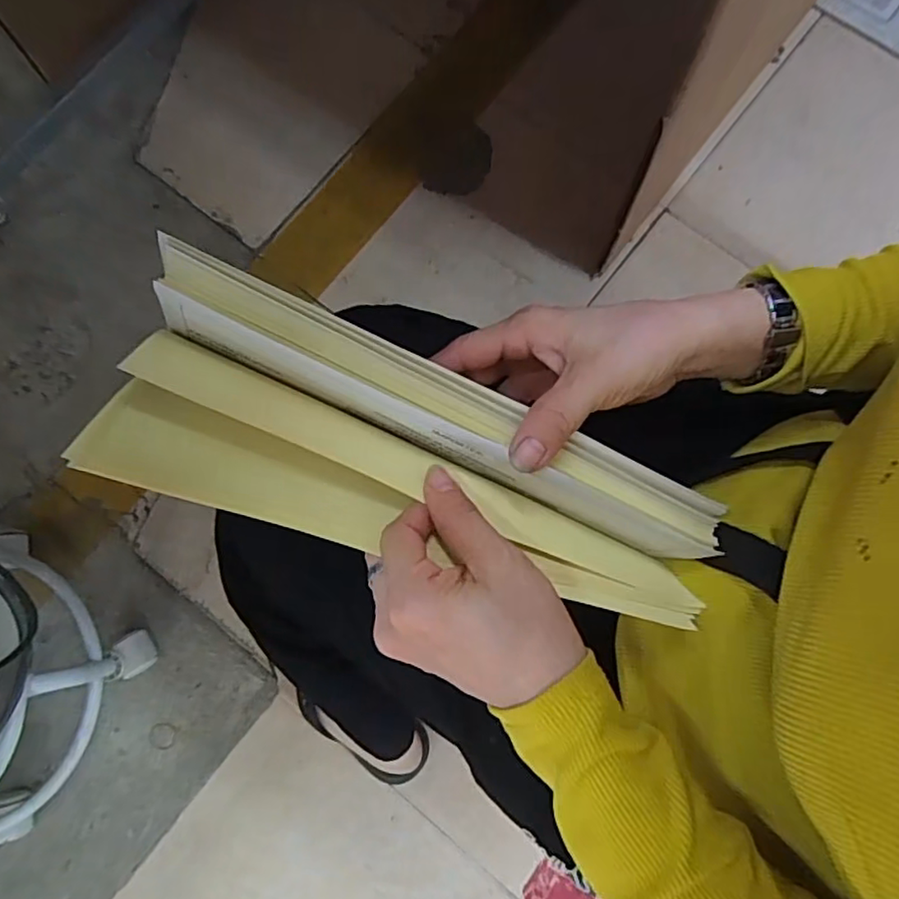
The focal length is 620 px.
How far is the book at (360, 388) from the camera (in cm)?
29.6
